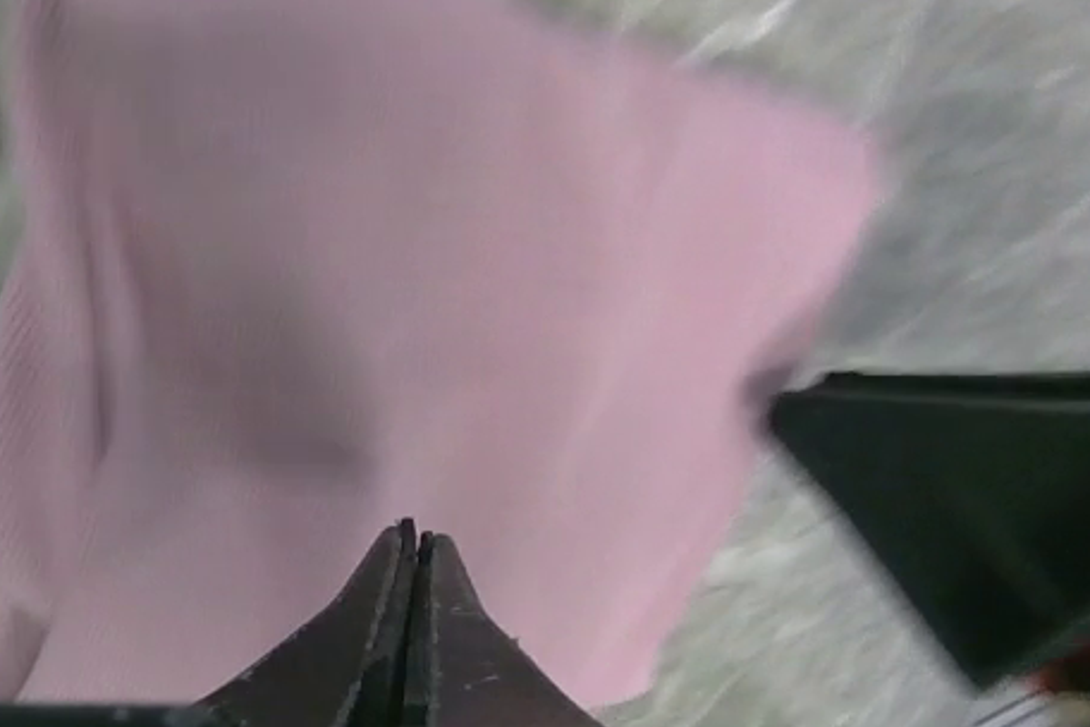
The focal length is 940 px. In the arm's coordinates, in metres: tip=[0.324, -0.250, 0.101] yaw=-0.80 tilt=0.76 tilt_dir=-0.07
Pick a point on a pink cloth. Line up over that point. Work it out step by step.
Pink cloth: at (383, 247)
Spot straight below the gripper: (247, 415)
Offset right in the image ≈ 0.031 m
Offset up in the image ≈ 0.034 m
Image right, in the arm's axes = (cos(yaw), sin(yaw)) = (cos(-0.80), sin(-0.80)) = (0.697, -0.717)
Image up, in the arm's axes = (-sin(yaw), cos(yaw)) = (0.717, 0.697)
Move = offset right · image right + offset up · image up = 0.031 · (0.697, -0.717) + 0.034 · (0.717, 0.697) = (0.046, 0.001) m
Target = tip + move = (0.324, -0.250) + (0.046, 0.001) = (0.370, -0.249) m
Distance to move = √(0.046² + 0.001²) = 0.046 m
Lined up to begin with (within 0.02 m)? 0.046 ≥ 0.02, so no
